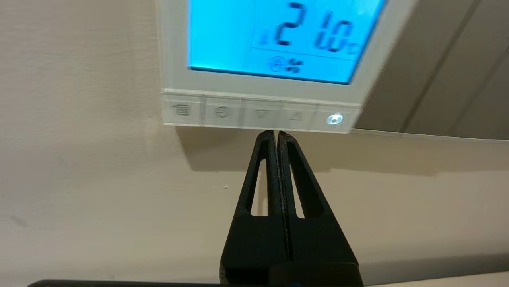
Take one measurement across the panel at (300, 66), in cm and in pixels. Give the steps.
Actual size ≈ 8.9 cm
Edge pixels: (162, 66), (382, 66)
Size in the image = 382 − 162 = 220 px
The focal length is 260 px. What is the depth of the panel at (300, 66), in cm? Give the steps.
Depth = focal length × actual size ÷ size in the image = 260 × 8.9 ÷ 220 = 10.5 cm
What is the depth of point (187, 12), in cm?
8.4
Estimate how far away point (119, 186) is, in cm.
14.9
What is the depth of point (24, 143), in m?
0.121
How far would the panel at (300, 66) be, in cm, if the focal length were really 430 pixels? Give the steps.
Depth = focal length × actual size ÷ size in the image = 430 × 8.9 ÷ 220 = 17.4 cm
